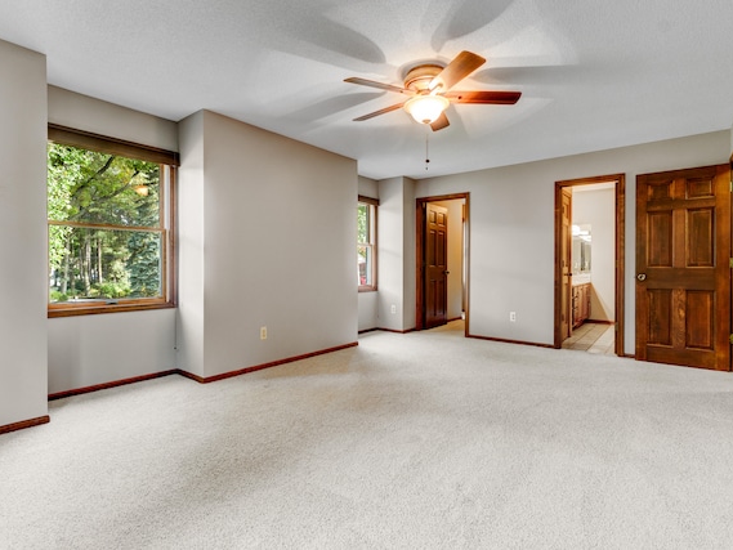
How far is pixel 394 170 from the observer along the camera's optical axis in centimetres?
574

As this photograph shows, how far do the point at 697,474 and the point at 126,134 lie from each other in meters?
4.49

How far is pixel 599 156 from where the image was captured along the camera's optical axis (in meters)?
4.68

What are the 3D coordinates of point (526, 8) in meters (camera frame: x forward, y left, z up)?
(2.12, -0.83, 1.39)

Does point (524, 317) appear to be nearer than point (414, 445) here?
No

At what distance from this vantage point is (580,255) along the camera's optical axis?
7.76 m

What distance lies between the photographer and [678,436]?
2439 millimetres

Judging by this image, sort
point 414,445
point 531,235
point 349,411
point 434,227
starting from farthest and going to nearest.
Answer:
point 434,227
point 531,235
point 349,411
point 414,445

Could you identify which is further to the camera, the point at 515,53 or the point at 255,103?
the point at 255,103

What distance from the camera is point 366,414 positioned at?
282cm

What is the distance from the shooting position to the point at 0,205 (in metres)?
2.48

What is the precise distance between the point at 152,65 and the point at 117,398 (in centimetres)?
244

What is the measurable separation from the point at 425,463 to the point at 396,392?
118cm

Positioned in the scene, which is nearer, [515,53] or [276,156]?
[515,53]

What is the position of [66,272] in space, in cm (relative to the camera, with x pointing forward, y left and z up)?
(325, 238, 2)

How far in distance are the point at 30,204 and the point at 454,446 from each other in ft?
9.84

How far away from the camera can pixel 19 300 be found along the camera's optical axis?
101 inches

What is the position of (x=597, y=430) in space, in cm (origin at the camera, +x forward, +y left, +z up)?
(253, -143, -97)

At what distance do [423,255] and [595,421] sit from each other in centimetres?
394

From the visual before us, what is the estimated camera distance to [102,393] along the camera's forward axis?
326 centimetres

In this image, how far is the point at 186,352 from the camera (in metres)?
3.74

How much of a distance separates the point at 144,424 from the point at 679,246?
499cm

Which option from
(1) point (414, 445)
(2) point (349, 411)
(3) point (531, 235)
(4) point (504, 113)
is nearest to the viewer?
(1) point (414, 445)
